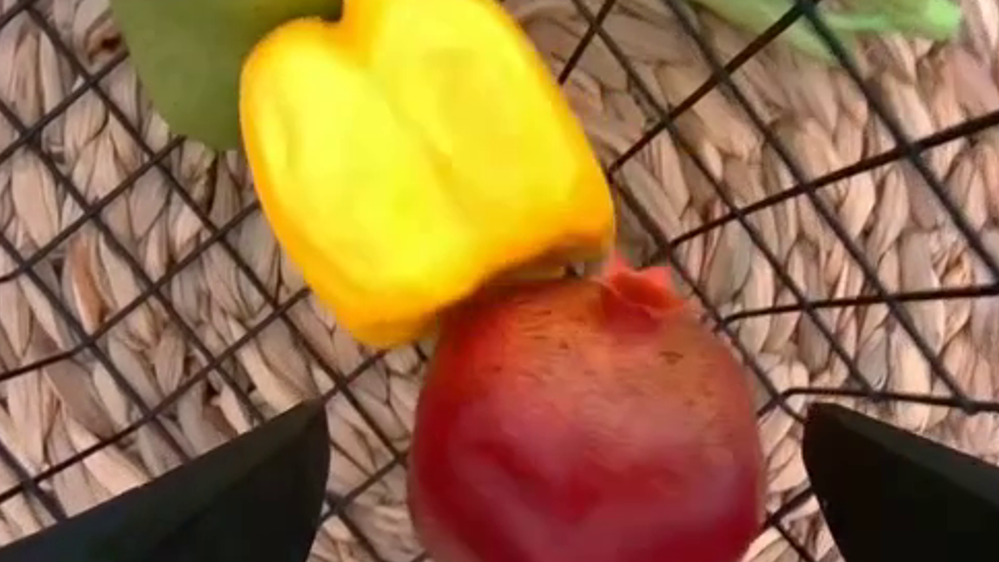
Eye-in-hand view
A list of the two items meant to run from left to right was accidentally written right to left. Which item heads that mistaken list, the yellow pepper at 415,133 or the dark red fruit at 578,451?
Answer:
the dark red fruit
Counting items across the picture from one side, which side, left or right, should you count from for the dark red fruit at 578,451 to be counted before the yellow pepper at 415,133?
Answer:
right
